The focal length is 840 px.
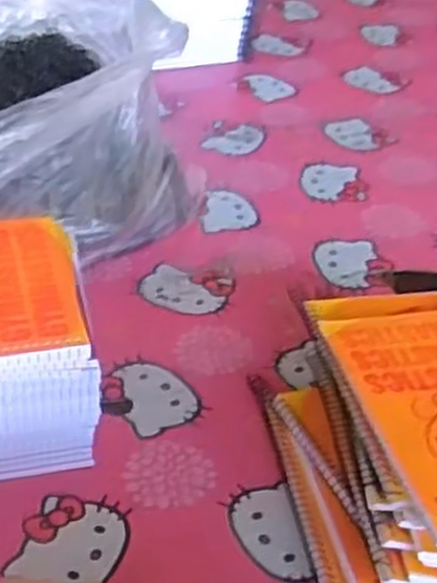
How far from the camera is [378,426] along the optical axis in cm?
55.3

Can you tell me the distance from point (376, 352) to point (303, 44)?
0.795 m

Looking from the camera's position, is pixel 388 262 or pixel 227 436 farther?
pixel 388 262

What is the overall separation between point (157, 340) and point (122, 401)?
82 millimetres

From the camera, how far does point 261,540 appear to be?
58.1cm

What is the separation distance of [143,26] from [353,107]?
0.432 metres

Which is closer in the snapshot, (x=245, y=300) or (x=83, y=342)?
(x=83, y=342)

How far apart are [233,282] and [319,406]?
20.1 cm

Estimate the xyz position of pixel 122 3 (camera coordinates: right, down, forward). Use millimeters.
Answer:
(-93, -273, 814)

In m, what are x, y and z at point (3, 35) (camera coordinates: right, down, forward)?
(-0.210, -0.250, 0.821)

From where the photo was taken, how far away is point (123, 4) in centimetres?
81.4

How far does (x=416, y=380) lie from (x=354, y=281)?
25.4 centimetres

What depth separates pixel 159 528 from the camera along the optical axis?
0.578 meters

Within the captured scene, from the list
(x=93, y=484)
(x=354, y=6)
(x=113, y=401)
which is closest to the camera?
(x=93, y=484)

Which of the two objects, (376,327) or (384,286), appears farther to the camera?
(384,286)

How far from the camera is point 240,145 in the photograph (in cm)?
102.6

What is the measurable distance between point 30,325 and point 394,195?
22.25 inches

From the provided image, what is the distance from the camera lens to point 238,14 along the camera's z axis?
3.867 feet

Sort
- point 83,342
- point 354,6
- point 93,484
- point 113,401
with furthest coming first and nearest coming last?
point 354,6
point 113,401
point 93,484
point 83,342

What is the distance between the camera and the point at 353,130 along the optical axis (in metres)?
1.084

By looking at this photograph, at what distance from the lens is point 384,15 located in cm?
146.8

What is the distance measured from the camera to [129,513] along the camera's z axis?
58.4 cm

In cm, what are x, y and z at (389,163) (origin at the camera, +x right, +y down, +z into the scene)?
(19.7, -14.8, 102.6)
